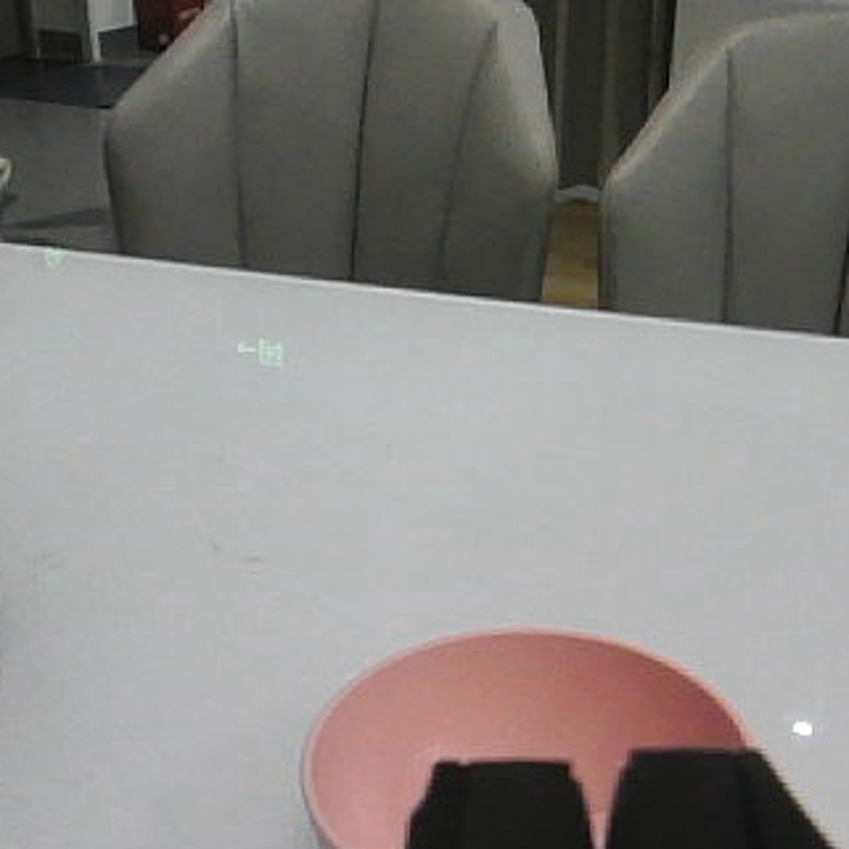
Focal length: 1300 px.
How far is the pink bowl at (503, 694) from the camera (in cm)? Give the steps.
Real size ≈ 13.3 cm
Opposite edges: (308, 800), (708, 689)
Apparent size = √((708 - 308)² + (800 - 689)²) = 415 px
Depth = focal length × real size / apparent size = 1300 × 13.3 / 415 = 41.7 cm
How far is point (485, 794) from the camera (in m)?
0.105
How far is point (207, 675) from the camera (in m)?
0.518
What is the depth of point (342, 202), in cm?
145.0
